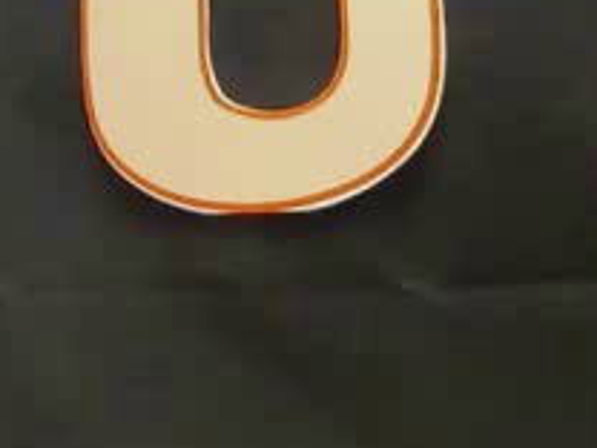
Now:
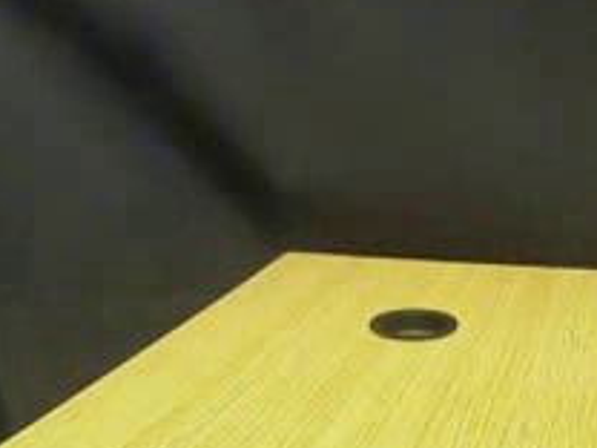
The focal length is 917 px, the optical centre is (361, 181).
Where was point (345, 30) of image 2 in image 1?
[86, 445]
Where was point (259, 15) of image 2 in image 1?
[10, 427]
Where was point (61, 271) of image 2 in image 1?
out of view
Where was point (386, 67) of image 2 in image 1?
out of view
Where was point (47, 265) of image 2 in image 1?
out of view
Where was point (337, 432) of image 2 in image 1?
out of view
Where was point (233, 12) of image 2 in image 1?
out of view
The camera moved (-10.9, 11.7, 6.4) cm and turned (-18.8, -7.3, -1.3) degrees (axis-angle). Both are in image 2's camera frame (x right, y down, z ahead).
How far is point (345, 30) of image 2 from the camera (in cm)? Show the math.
In image 1: (86, 445)
Lens distortion: too large to triangulate
Estimated depth ≈ 62.4 cm
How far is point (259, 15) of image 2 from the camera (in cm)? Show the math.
In image 1: (10, 427)
Lens distortion: too large to triangulate
Estimated depth ≈ 63.2 cm
